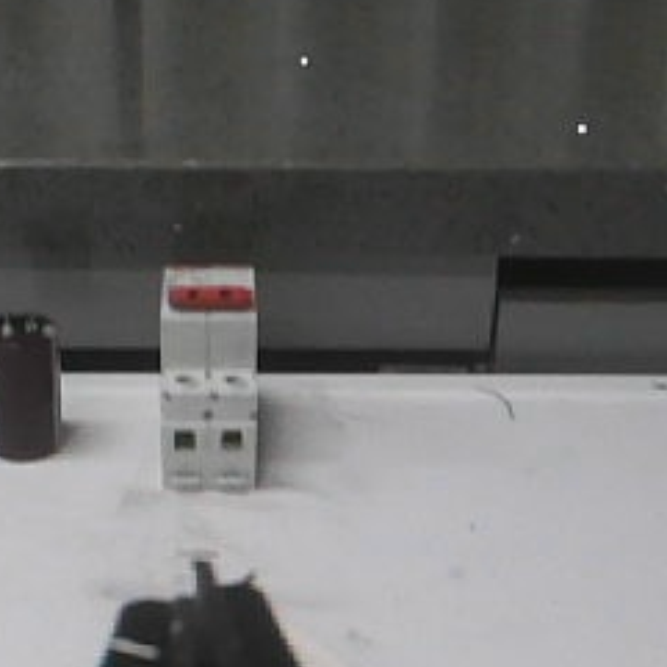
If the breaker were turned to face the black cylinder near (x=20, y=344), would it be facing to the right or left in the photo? left
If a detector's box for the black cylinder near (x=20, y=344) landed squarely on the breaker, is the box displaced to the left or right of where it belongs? right
